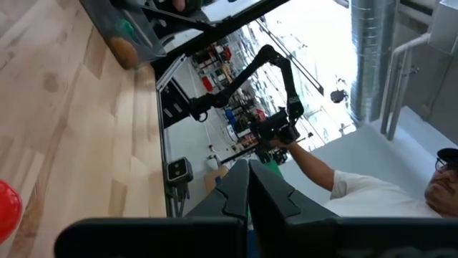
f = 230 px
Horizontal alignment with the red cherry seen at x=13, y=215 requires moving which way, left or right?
left

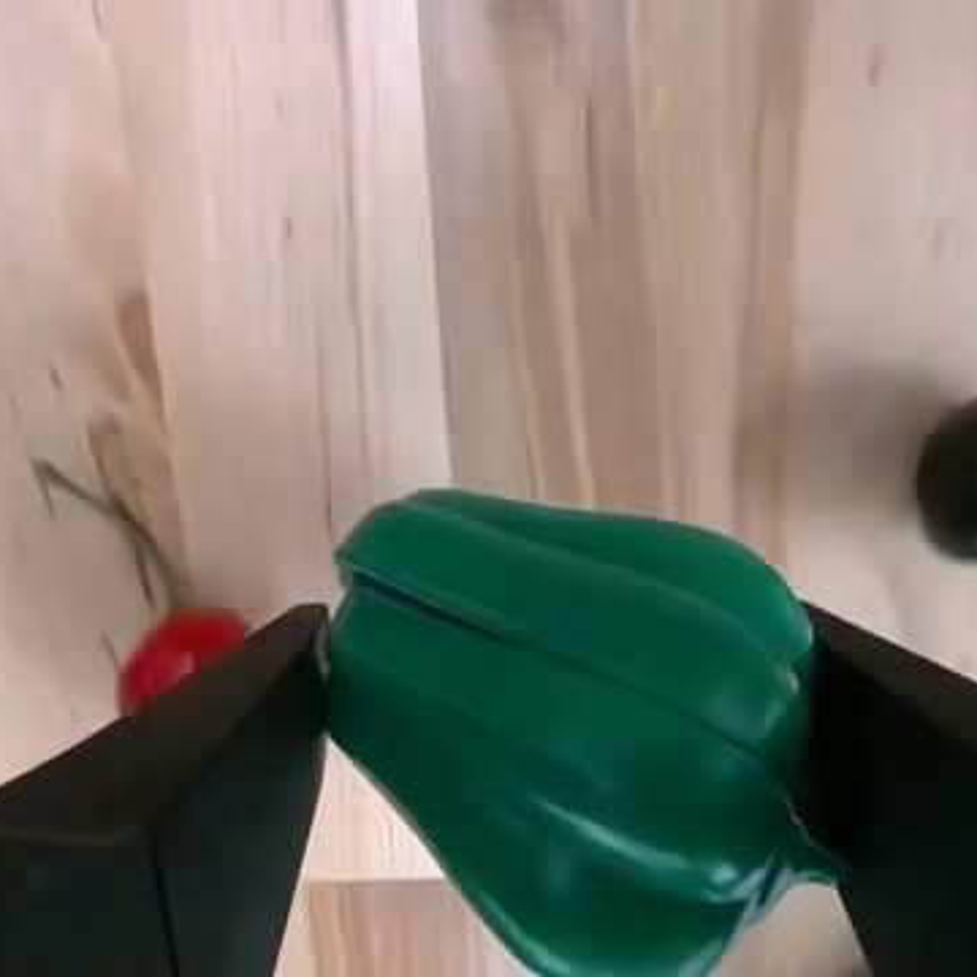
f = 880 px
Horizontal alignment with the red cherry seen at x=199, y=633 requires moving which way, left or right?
left

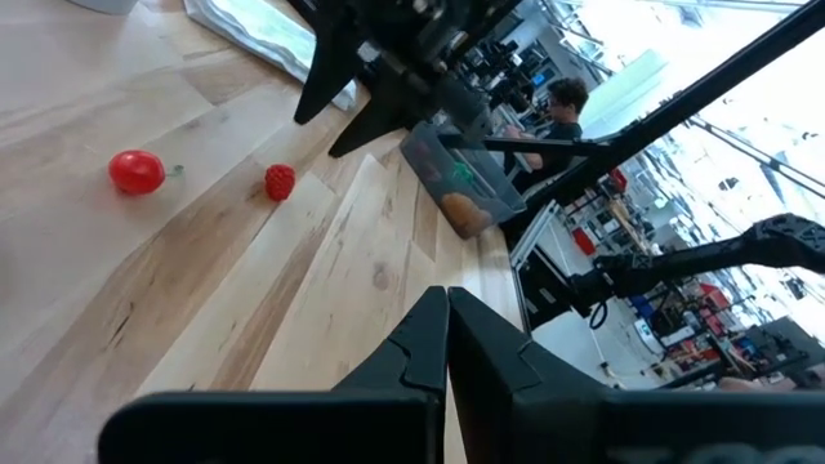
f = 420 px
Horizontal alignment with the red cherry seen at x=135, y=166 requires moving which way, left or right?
left

